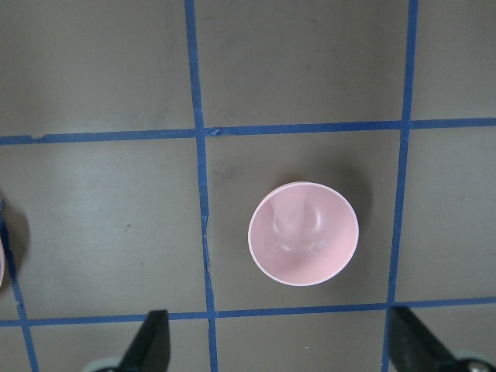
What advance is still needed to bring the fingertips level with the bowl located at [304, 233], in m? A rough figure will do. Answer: 0.28 m forward.
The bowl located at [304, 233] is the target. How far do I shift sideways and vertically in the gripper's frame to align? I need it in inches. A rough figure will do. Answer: You'd move 2 in to the right and 1 in down.
